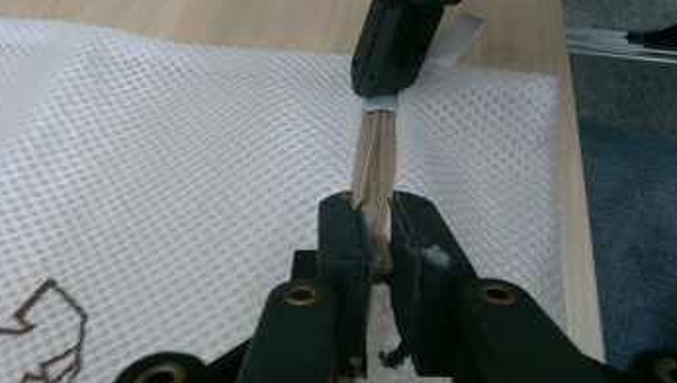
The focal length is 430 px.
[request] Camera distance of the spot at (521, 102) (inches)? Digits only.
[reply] 6.7
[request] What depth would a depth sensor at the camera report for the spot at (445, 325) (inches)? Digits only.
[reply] 3.0
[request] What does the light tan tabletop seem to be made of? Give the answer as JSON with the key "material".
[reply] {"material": "wood or wood-look laminate"}
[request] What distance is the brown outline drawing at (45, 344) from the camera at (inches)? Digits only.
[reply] 5.3
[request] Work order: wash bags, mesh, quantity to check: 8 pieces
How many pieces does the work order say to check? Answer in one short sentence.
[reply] The work order says to check 8 pieces.
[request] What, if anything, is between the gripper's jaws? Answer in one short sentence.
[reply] The zipper of the white mesh bag is between the gripper's jaws.
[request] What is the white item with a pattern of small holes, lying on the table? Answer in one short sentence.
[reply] It looks like a white mesh bag, like those used for laundry.
